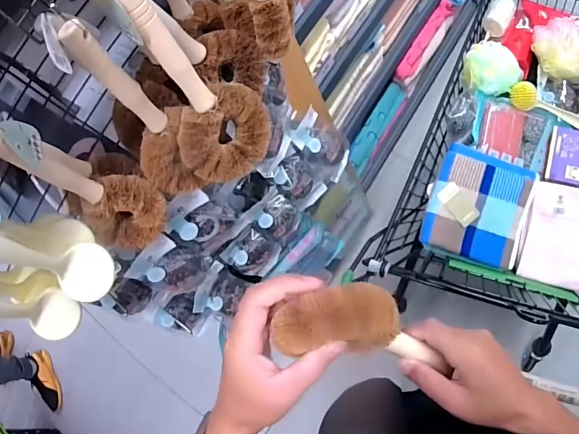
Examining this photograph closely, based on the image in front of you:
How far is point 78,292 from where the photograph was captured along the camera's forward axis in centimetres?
39.6

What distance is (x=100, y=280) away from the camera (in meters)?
0.404

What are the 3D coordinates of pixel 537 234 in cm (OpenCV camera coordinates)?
(48.2, 3.5, 77.4)

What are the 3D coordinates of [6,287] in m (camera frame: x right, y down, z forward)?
(-0.313, 0.074, 0.412)

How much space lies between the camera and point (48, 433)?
1.881 metres

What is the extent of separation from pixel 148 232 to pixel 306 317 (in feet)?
0.773

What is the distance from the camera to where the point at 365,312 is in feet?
0.903

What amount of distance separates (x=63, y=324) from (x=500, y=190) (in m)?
0.728

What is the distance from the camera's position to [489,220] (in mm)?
753

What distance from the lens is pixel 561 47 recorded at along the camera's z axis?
0.741 meters

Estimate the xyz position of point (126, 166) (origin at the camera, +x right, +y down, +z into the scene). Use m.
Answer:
(-0.171, -0.052, 0.441)

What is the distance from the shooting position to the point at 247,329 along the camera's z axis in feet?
0.945

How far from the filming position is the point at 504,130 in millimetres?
824

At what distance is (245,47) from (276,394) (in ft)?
1.076

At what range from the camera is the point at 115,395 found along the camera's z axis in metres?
2.030

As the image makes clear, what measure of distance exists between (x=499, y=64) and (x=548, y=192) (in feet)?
0.918
